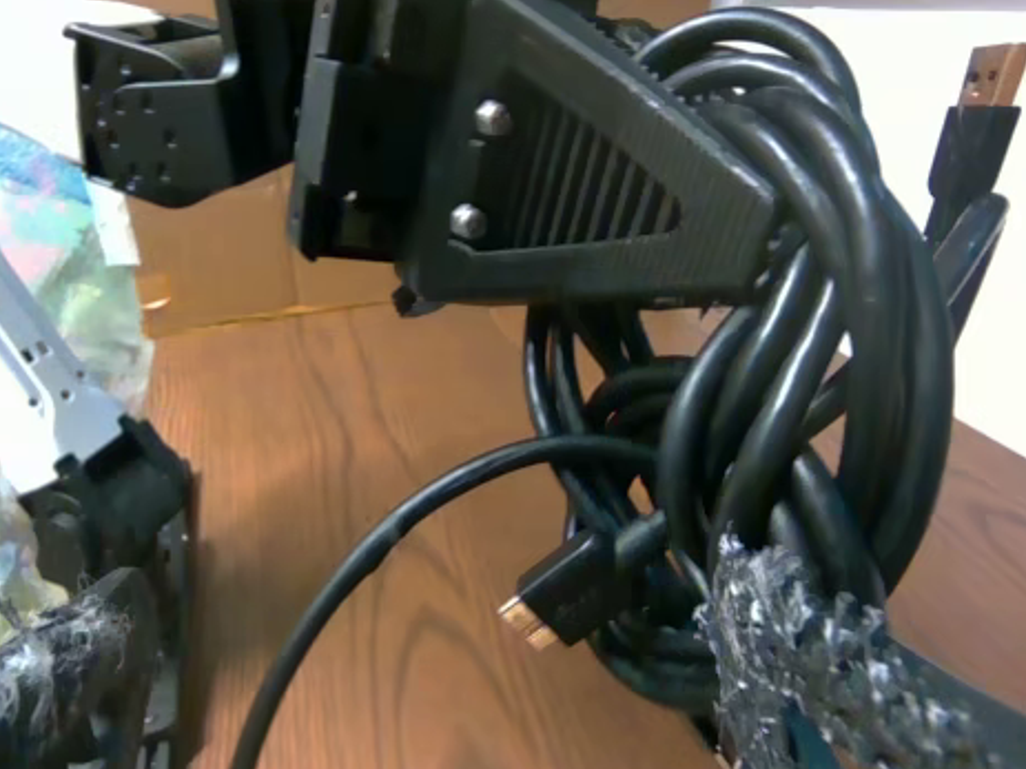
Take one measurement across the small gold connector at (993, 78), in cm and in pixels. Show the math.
Physical span ≈ 1.3 cm
Edges: (986, 105), (1003, 45)
Apparent span = sqrt((1003 - 986)^2 + (105 - 45)^2) = 62 px
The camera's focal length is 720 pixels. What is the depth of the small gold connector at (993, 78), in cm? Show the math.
Depth = focal length * physical span / apparent span = 720 * 1.3 / 62 = 15.1 cm
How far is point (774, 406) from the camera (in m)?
0.097
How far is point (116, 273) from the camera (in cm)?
95.4
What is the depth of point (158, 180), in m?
0.259
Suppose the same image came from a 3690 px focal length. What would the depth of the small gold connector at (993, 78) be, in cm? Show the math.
Depth = focal length * physical span / apparent span = 3690 * 1.3 / 62 = 77.4 cm
